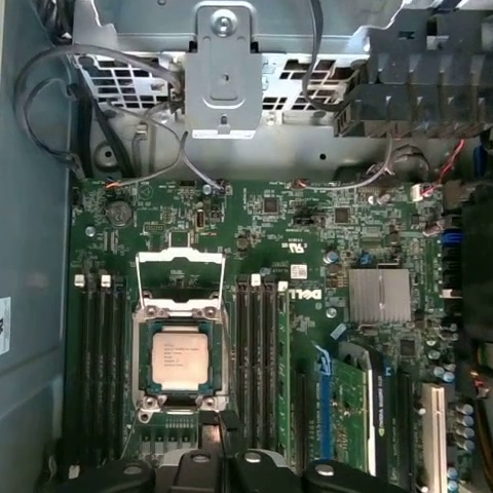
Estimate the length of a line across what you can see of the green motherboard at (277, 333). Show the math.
Actual size ≈ 30.9 cm
Edge pixels: (67, 326), (451, 339)
Size in pixels = √((451 − 67)² + (339 − 326)²) = 384 px
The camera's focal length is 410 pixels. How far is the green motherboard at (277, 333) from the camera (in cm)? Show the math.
Distance = focal length × actual size ÷ size in pixels = 410 × 30.9 ÷ 384 = 33.0 cm
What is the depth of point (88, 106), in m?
0.36
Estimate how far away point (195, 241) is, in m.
0.33
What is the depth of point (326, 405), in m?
0.31
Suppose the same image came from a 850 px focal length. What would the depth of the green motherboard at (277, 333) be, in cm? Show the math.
Distance = focal length × actual size ÷ size in pixels = 850 × 30.9 ÷ 384 = 68.4 cm
